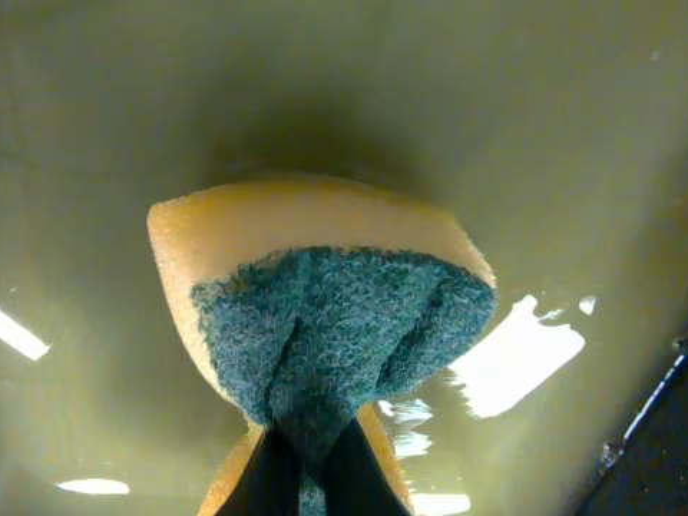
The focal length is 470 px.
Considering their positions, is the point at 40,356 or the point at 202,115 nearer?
the point at 202,115

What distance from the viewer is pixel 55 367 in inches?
4.12

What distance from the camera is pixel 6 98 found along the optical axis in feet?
0.253

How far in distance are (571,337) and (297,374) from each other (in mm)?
74

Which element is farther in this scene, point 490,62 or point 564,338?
point 564,338

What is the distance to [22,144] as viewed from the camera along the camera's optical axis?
0.081 metres

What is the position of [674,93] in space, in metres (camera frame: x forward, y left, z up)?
(0.088, -0.061, 0.030)

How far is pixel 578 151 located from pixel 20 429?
0.471ft

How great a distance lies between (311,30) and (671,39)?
63mm

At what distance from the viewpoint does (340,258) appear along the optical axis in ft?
0.217

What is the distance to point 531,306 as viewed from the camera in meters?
0.109

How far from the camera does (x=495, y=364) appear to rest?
0.116 meters

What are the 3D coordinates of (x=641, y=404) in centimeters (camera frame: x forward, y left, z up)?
(12.4, -7.7, -3.8)

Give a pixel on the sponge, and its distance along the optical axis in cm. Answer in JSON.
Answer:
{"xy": [320, 323], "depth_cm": 7.0}

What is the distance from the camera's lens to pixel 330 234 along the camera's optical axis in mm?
70

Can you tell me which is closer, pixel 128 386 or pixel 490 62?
pixel 490 62

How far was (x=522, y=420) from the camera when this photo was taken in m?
0.126

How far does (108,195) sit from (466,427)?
4.11 inches
